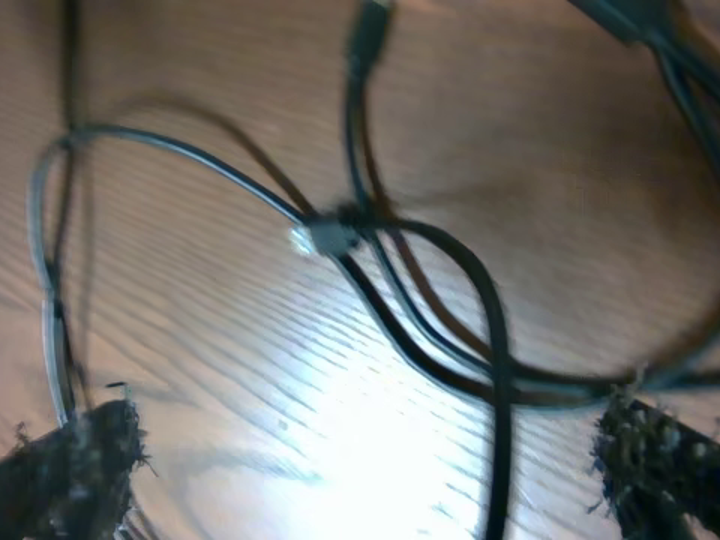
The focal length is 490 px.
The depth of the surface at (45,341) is 255 mm.
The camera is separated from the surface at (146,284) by 224 mm.
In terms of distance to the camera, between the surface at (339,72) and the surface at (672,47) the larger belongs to the surface at (339,72).
